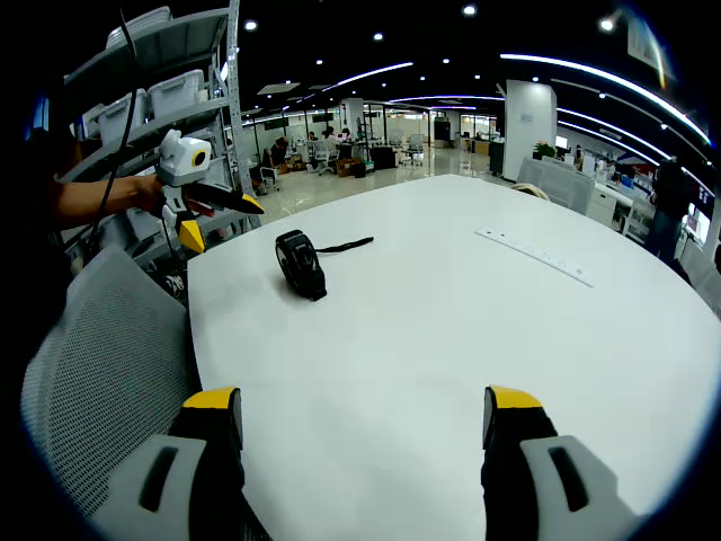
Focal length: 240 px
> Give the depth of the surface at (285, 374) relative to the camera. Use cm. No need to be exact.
Looks like 24 cm.
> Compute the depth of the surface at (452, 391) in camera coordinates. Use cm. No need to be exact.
20 cm or so.
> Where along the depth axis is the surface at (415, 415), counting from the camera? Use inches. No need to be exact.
It's about 7 in away.
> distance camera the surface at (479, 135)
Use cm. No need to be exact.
The depth is 482 cm.
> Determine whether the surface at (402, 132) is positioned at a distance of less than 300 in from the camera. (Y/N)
Y.
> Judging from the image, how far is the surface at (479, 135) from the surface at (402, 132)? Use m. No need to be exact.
Roughly 2.04 m in a straight line.
